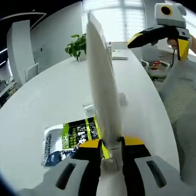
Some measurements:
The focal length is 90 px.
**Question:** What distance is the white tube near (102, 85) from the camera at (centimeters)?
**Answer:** 6.7

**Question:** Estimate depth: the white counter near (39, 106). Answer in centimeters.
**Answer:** 31.1

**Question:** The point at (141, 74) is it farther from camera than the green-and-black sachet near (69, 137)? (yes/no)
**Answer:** Yes

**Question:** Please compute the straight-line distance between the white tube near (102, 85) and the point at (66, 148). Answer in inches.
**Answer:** 6.6

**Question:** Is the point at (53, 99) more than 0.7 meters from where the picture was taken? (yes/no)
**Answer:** No

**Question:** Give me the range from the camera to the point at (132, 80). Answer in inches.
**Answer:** 14.4

